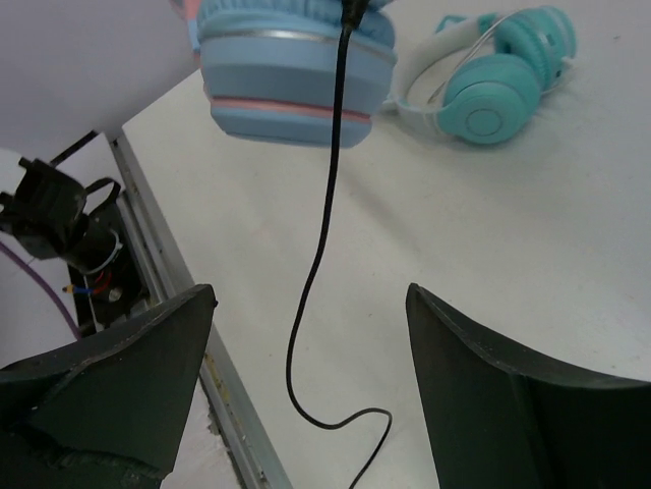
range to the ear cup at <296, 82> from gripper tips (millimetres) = 78
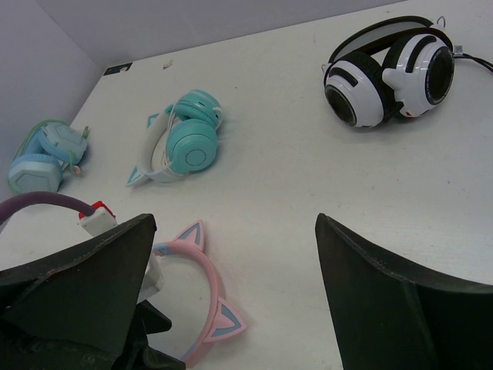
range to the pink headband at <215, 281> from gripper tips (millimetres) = 252
